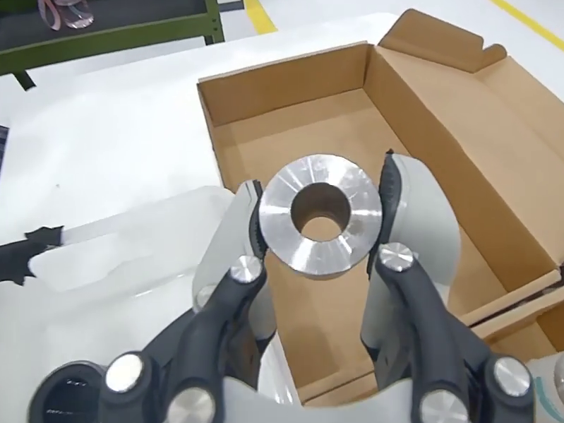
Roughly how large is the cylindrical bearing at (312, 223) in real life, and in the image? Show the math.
Actual span ~ 4.0 cm
Edges: (281, 260), (360, 168)
Apparent span = sqrt((360 - 281)**2 + (260 - 168)**2) = 121 px
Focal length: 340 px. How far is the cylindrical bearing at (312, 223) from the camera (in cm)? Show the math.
Distance from the camera = focal length * actual span / apparent span = 340 * 4.0 / 121 = 11.2 cm
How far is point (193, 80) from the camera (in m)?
0.474
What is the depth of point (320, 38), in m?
0.534
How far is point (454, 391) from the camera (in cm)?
6.1
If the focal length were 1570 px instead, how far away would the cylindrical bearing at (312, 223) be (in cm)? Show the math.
Distance from the camera = focal length * actual span / apparent span = 1570 * 4.0 / 121 = 51.9 cm
